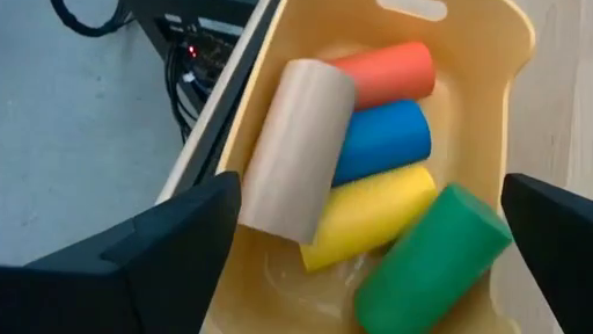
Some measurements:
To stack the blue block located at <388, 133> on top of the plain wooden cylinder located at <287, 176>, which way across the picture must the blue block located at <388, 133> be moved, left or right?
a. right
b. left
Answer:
b.
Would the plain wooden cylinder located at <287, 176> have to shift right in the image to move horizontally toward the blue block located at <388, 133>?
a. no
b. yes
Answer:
b.
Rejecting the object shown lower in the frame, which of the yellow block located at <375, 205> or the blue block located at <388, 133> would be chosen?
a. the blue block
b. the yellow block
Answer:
a.
